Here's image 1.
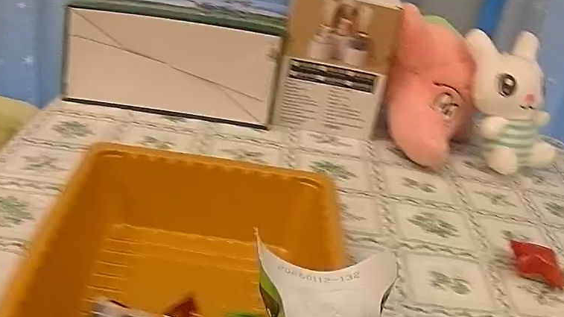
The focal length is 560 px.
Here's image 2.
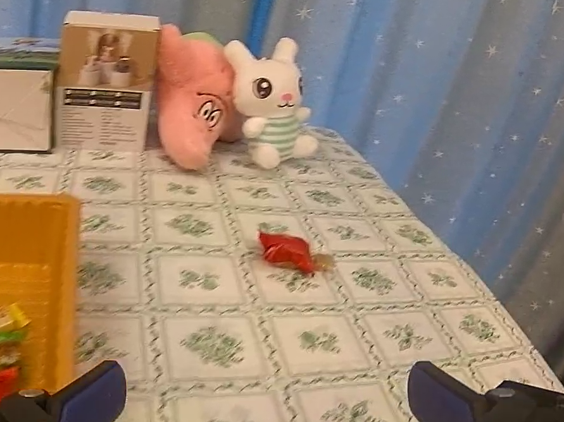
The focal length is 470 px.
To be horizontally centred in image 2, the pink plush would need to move right.
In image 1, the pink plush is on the right.
